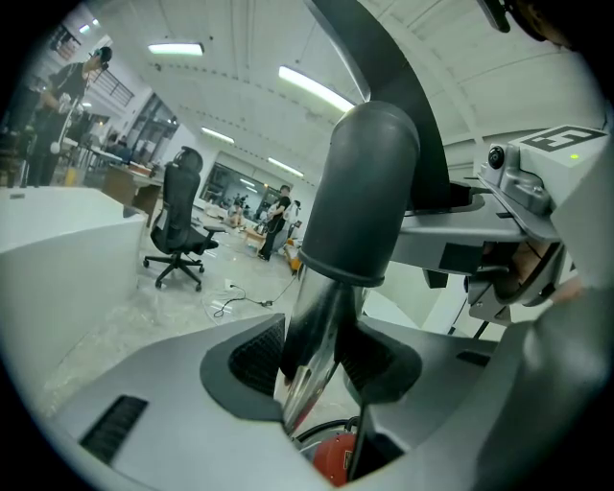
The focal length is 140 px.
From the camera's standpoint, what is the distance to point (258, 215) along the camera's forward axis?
185.77 inches

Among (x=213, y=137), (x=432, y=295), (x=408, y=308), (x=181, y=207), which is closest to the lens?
(x=181, y=207)

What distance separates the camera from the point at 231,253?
246.4cm

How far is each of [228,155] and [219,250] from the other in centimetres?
370.9

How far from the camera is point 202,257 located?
1758 millimetres

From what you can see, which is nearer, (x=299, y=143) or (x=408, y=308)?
(x=408, y=308)

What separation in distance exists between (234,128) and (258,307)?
4.80 metres

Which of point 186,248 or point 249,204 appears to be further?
point 249,204

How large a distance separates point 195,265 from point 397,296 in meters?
2.36

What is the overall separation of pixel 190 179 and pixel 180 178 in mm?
95

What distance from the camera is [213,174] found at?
412.9cm

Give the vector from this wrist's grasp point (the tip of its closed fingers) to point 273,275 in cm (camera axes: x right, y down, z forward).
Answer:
(-62.4, 51.6, 232.3)

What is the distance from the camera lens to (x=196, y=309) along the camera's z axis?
3.032 ft

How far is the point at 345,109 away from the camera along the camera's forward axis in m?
1.41

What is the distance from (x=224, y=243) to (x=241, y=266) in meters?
1.00

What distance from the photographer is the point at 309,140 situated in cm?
300.2

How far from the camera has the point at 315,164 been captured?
415.4 centimetres

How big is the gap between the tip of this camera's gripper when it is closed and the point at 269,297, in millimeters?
1746

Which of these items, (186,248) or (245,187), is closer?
(186,248)

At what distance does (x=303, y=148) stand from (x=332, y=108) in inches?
69.68

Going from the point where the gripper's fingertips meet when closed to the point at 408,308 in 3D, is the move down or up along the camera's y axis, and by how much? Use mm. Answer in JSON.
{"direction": "down", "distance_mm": 698}

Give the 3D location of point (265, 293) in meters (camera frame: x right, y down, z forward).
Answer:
(-0.554, 0.641, 1.717)

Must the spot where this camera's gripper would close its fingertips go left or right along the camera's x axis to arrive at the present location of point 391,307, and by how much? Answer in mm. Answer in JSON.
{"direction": "right", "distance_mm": 775}

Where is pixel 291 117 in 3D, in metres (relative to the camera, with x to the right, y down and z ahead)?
(-0.370, -2.534, 2.373)

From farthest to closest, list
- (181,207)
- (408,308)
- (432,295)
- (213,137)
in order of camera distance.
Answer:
(213,137), (408,308), (432,295), (181,207)

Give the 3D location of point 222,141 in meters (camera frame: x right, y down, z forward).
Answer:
(-2.954, -3.438, 3.871)

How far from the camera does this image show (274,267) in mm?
2875
